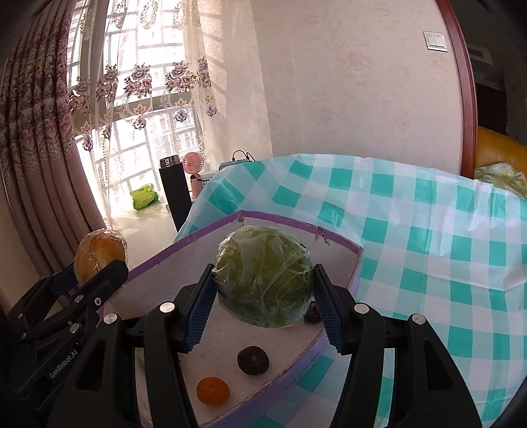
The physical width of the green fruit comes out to 53 millimetres.
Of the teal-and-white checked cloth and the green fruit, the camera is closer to the green fruit.
